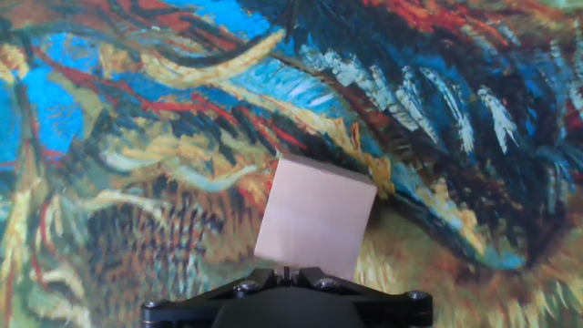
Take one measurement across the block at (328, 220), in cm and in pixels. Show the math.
Physical span ≈ 5.8 cm
Edge pixels: (267, 203), (363, 230)
Apparent span = √((363 − 267)² + (230 − 203)²) = 100 px
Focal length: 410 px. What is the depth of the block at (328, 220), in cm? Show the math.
Distance = focal length × physical span / apparent span = 410 × 5.8 / 100 = 23.8 cm
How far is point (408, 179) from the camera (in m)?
0.289
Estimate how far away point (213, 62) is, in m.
0.294
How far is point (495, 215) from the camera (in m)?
0.286
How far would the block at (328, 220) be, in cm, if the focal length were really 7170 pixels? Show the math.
Distance = focal length × physical span / apparent span = 7170 × 5.8 / 100 = 415.9 cm
